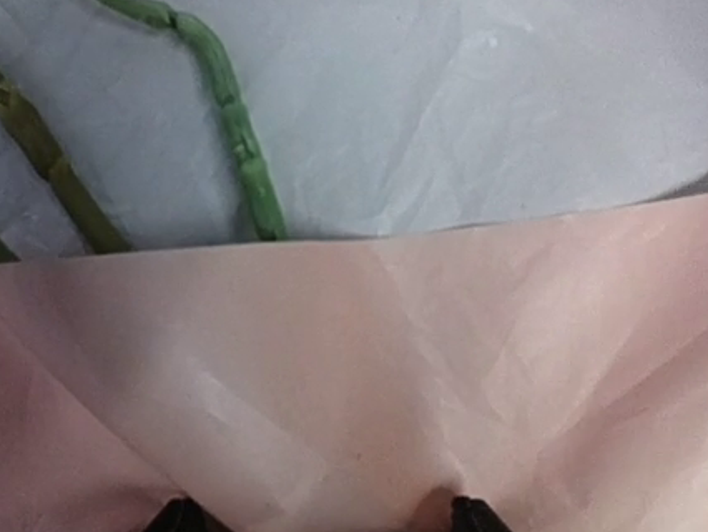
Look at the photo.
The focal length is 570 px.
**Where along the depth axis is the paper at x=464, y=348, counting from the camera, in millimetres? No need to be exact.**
about 92 millimeters

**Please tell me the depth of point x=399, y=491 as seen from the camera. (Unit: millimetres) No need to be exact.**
about 89 millimeters

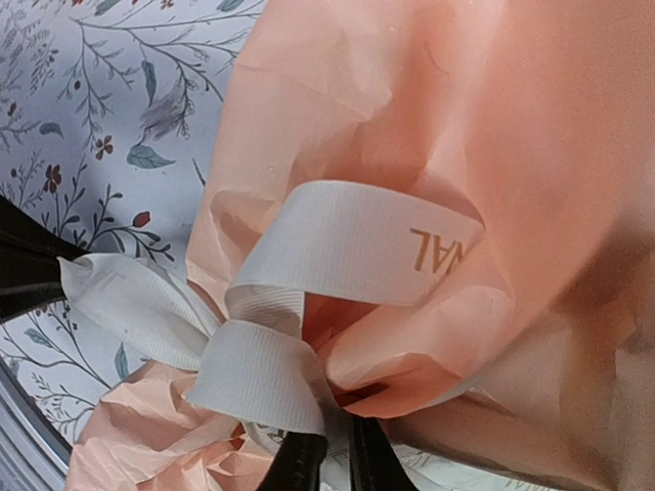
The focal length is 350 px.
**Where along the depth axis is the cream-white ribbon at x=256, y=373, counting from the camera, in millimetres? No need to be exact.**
about 82 millimeters

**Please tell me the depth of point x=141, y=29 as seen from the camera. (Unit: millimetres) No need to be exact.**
about 170 millimeters

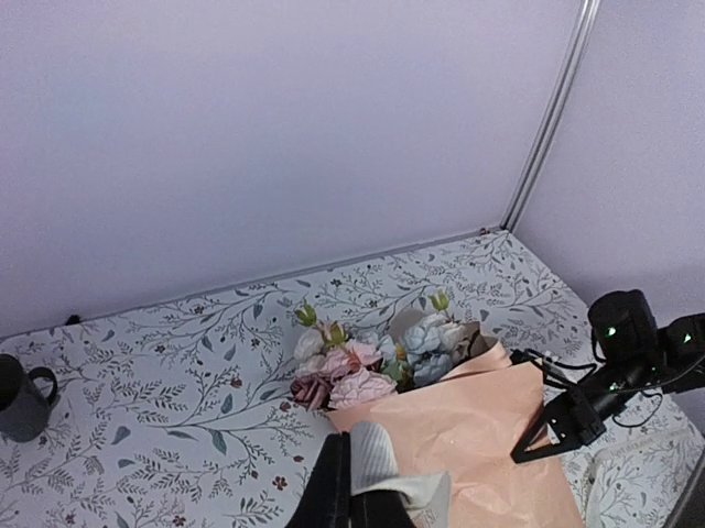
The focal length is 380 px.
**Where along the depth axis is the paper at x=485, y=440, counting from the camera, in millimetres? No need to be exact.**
about 373 millimeters

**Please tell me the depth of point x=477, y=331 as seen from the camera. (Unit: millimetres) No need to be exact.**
about 442 millimeters

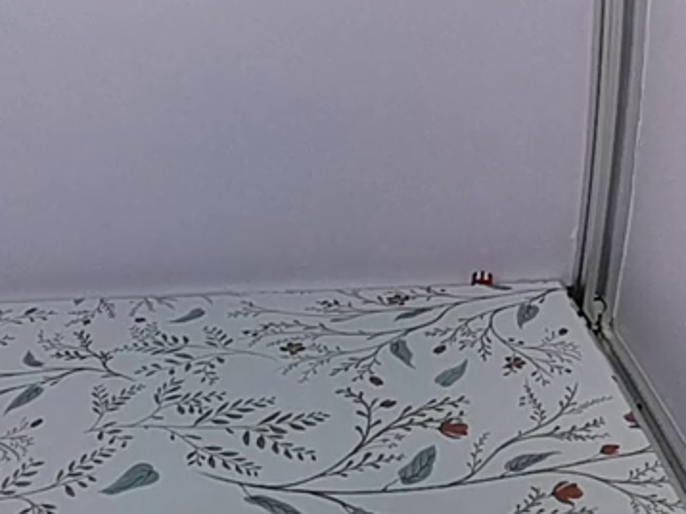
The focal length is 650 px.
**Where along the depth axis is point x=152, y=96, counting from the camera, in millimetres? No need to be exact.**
about 463 millimeters

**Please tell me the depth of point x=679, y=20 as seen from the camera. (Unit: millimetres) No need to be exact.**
about 362 millimeters

